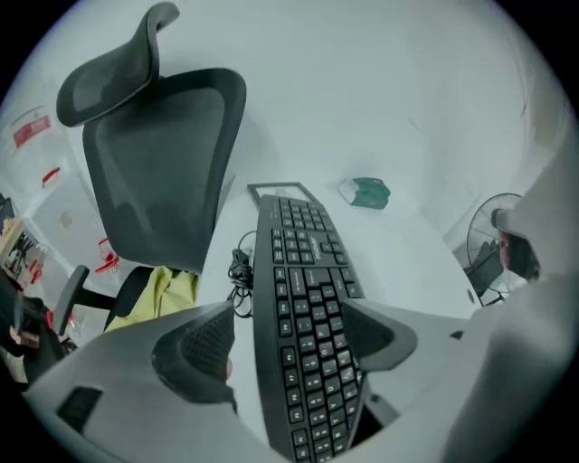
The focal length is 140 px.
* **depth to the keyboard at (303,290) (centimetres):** 15.2
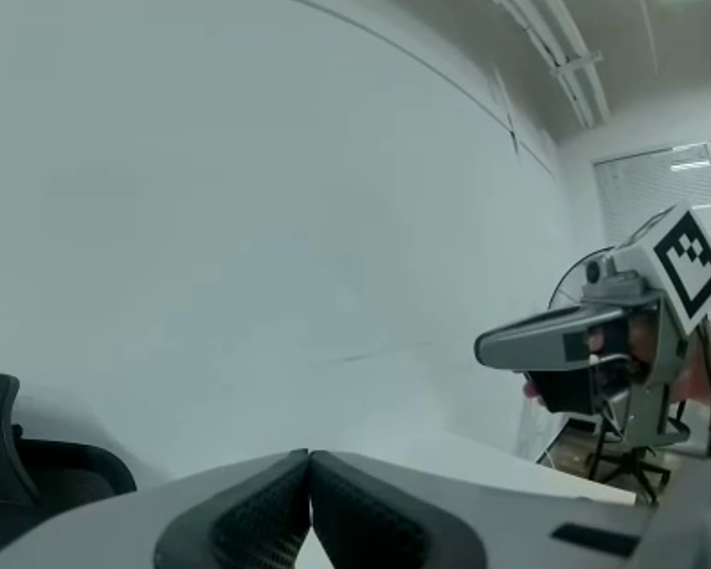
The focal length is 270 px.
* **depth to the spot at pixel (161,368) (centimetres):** 39.6
